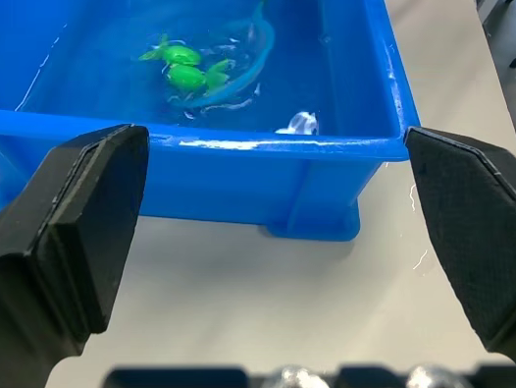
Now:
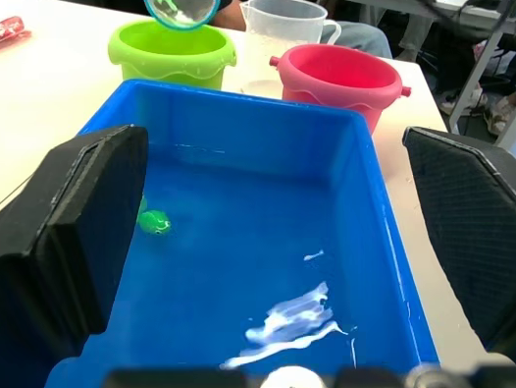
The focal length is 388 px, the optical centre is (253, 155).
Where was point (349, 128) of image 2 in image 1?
out of view
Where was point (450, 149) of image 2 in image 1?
on the gripper
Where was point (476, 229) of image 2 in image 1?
on the gripper
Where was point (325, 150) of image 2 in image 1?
out of view
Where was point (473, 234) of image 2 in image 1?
on the gripper
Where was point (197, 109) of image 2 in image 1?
out of view
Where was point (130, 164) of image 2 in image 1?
on the gripper
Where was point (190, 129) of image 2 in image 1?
out of view
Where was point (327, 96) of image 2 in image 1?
out of view
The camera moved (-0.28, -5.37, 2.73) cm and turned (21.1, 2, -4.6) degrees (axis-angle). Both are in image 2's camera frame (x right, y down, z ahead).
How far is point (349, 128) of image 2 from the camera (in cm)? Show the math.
Match in image 1: out of view, so can't triangulate
Estimated depth ≈ 31.7 cm
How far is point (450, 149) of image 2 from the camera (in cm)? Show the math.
Match in image 1: it moves with the camera, so can't triangulate
Estimated depth ≈ 7.8 cm
